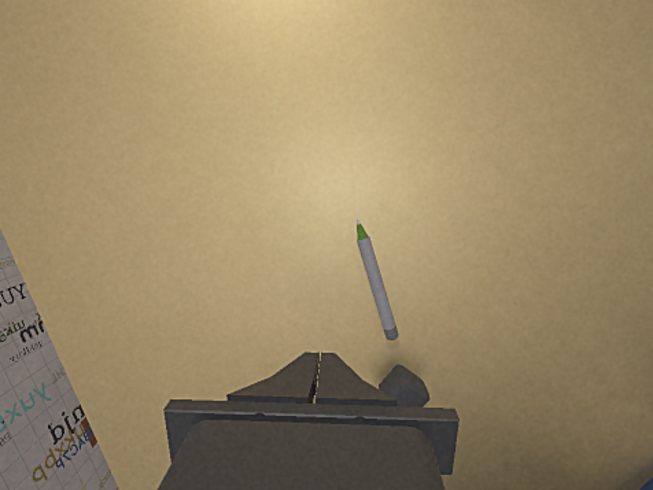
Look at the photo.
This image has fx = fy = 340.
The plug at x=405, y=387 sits 23.5 centimetres from the camera.
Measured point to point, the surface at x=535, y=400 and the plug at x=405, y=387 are 11.5 centimetres apart.
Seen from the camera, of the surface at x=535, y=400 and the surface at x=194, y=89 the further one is the surface at x=535, y=400.
